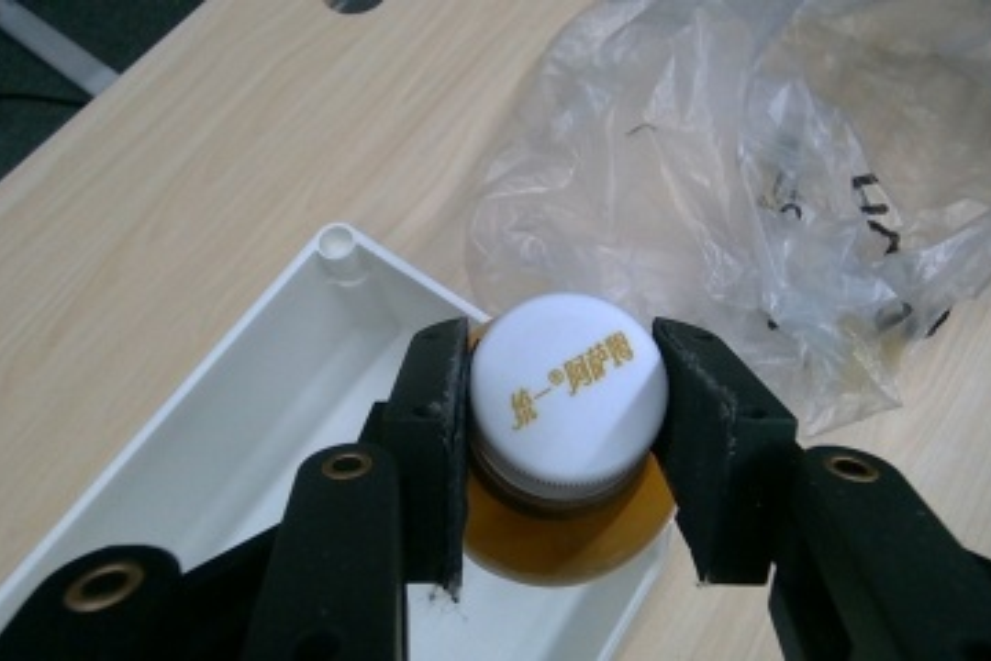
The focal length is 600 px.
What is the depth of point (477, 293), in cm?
27.7
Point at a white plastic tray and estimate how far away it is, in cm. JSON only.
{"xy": [271, 403], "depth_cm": 30.4}
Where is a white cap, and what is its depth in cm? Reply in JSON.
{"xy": [568, 395], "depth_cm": 9.0}
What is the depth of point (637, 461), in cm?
8.9
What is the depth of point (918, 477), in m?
0.305
